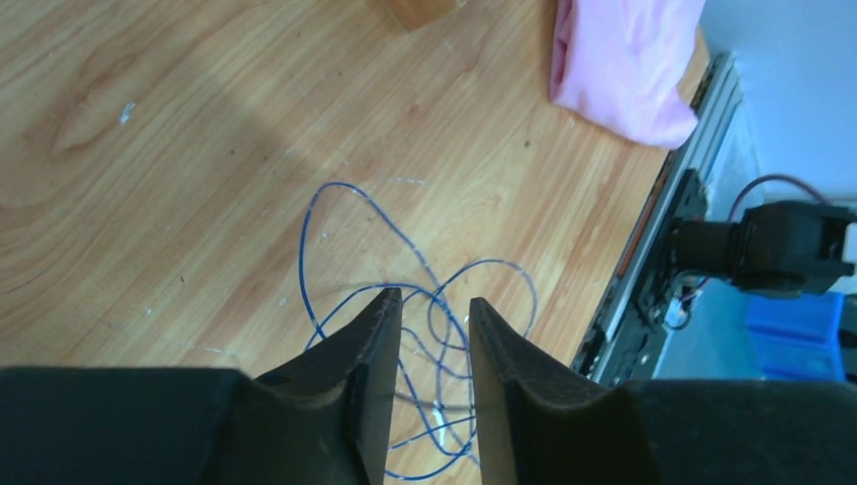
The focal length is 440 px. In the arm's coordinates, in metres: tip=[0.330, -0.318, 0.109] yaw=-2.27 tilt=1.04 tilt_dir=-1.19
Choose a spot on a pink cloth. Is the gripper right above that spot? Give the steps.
Pink cloth: at (623, 39)
Going straight down, the gripper lands at: (316, 279)
Error right in the image ≈ 0.240 m
Error up in the image ≈ 0.186 m
Image right, in the arm's axes = (cos(yaw), sin(yaw)) = (cos(-2.27), sin(-2.27)) = (-0.644, -0.765)
Image up, in the arm's axes = (-sin(yaw), cos(yaw)) = (0.765, -0.644)
Move = error right × image right + error up × image up = 0.240 × (-0.644, -0.765) + 0.186 × (0.765, -0.644) = (-0.012, -0.303) m
Goal = tip + move = (0.330, -0.318) + (-0.012, -0.303) = (0.318, -0.621) m
Distance to move = √((-0.012)² + (-0.303)²) = 0.303 m
Lined up (within 0.02 m)? 0.303 ≥ 0.02, so no
